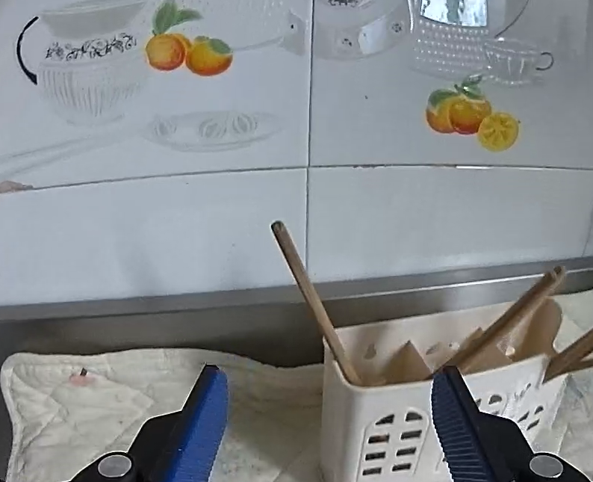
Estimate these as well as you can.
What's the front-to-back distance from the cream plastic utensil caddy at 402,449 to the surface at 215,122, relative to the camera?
around 60 mm
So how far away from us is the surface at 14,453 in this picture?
around 344 mm
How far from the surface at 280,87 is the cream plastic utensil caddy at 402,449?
around 280 mm
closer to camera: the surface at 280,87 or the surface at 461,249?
the surface at 280,87
